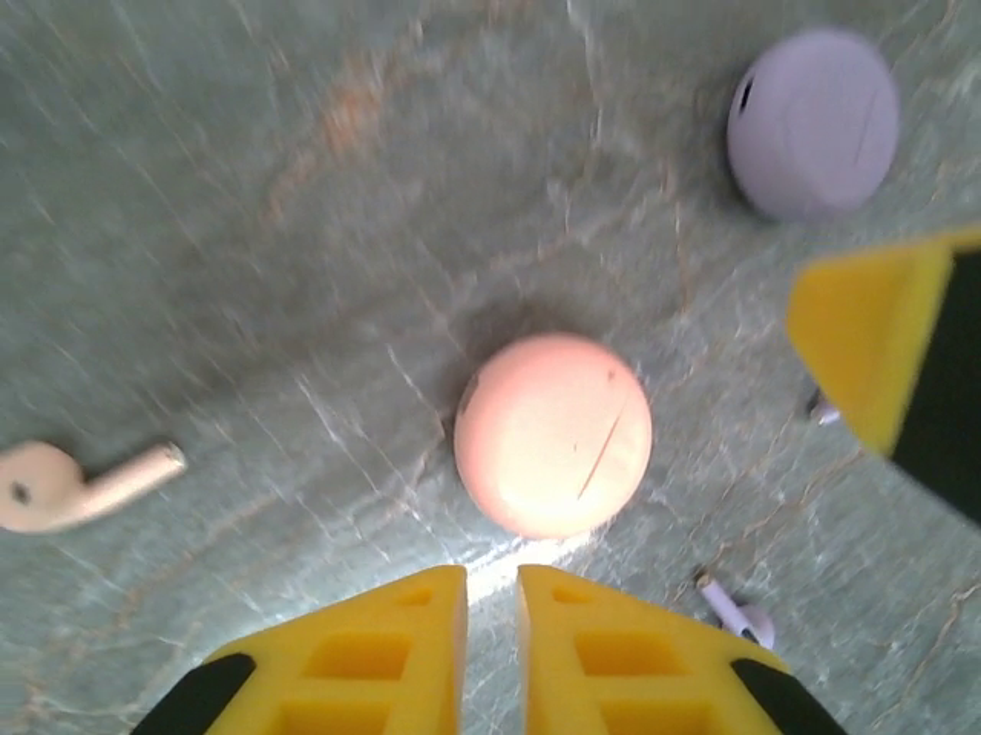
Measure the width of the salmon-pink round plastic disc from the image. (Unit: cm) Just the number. 4.8
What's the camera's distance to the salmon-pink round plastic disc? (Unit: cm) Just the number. 13.7
